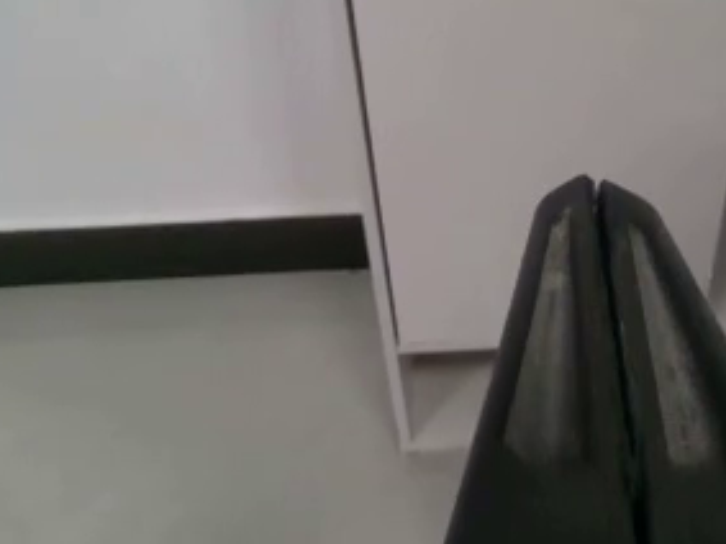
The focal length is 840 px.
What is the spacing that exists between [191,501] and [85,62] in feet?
1.219

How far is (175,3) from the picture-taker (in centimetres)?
70.7

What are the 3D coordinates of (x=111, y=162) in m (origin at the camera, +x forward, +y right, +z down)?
(0.818, -0.222, -0.100)

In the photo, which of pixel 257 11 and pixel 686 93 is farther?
pixel 257 11

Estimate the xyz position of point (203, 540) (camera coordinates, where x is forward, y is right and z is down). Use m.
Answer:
(0.664, -0.113, 0.200)

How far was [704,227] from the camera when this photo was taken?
520 millimetres

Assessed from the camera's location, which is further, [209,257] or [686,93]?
[209,257]

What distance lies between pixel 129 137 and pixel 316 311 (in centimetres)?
22.9

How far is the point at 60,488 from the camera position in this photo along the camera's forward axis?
0.719 metres

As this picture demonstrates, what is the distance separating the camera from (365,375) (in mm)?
762

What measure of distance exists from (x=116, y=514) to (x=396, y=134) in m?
0.386

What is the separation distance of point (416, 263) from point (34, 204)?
1.477ft

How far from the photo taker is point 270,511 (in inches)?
26.43

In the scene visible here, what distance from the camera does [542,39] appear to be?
451mm

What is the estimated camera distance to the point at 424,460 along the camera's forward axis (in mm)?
683

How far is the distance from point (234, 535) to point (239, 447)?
0.081m

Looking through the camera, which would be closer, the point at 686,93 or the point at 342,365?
the point at 686,93

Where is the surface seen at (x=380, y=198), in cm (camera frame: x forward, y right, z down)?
(53.4, 1.4, -4.6)

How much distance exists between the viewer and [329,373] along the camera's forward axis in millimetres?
767

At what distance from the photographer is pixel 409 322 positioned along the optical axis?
59.7 cm

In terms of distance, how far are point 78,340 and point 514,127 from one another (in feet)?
1.698
